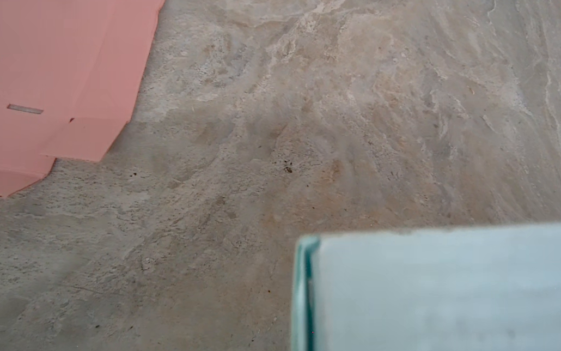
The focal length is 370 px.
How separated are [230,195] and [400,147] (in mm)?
172

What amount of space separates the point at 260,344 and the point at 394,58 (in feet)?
1.001

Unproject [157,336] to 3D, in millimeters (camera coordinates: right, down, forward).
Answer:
(-73, 90, 233)

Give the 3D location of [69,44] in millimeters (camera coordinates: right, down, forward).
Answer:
(-159, -94, 292)

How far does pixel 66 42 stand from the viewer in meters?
0.292

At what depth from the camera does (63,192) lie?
252 mm

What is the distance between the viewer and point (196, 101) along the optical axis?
0.998ft

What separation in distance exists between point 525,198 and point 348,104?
0.215m

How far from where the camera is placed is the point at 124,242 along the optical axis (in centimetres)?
24.9

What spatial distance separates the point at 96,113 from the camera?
272 mm

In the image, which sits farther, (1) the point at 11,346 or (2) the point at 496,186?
(2) the point at 496,186

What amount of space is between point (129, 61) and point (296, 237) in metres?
0.182

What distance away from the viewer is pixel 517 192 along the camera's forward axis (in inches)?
14.42

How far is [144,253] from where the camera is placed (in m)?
0.250

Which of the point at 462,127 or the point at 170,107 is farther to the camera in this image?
the point at 462,127

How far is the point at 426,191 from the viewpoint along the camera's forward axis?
333mm

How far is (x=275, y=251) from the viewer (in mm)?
272

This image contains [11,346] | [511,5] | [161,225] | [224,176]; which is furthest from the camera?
[511,5]

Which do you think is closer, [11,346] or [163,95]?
[11,346]

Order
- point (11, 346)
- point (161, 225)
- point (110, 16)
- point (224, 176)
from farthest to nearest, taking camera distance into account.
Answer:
point (110, 16) > point (224, 176) > point (161, 225) > point (11, 346)

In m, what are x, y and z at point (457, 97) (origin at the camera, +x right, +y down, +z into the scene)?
(0.206, -0.083, 0.400)

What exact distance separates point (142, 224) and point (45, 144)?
0.080 m

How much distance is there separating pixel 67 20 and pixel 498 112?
0.443m
